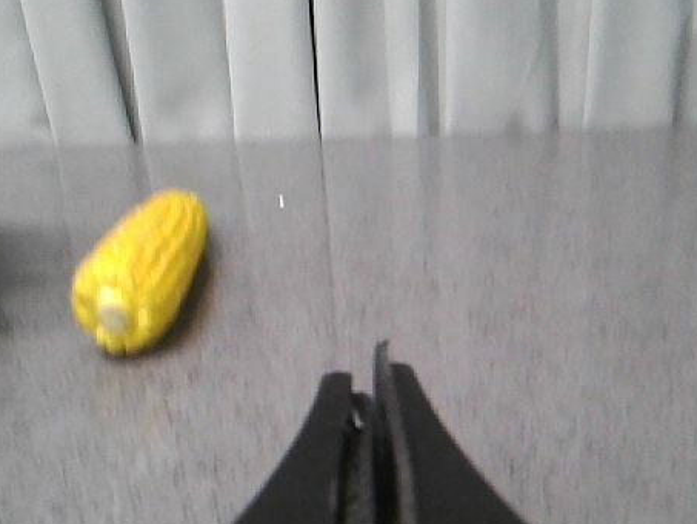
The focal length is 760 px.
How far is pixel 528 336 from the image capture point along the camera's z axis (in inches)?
15.07

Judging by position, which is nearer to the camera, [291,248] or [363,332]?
[363,332]

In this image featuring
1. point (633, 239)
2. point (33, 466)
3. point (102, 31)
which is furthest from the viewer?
point (102, 31)

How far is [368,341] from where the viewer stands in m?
0.39

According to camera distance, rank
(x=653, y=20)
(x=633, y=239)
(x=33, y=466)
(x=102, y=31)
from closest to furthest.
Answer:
(x=33, y=466) → (x=633, y=239) → (x=653, y=20) → (x=102, y=31)

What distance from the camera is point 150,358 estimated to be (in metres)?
0.39

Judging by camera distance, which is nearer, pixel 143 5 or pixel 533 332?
pixel 533 332

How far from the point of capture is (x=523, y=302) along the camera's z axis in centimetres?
41.6

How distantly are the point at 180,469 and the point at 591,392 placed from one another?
0.580 feet

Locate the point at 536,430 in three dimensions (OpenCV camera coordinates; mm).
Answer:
(76, 68, 313)

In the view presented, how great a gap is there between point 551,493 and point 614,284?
0.18m

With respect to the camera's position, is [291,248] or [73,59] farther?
[73,59]

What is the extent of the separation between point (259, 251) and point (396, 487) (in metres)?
0.43

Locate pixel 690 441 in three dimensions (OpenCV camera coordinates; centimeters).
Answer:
(13.3, 7.0, 30.1)

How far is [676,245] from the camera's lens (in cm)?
47.7

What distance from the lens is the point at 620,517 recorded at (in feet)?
0.88

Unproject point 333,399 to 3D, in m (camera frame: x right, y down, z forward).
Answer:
(-0.002, 0.018, 0.102)

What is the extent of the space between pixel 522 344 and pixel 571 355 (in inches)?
0.95

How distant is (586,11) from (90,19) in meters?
0.48

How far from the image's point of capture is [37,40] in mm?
748

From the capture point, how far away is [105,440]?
0.33 meters

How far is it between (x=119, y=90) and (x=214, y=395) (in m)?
0.52

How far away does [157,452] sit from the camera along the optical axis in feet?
1.04
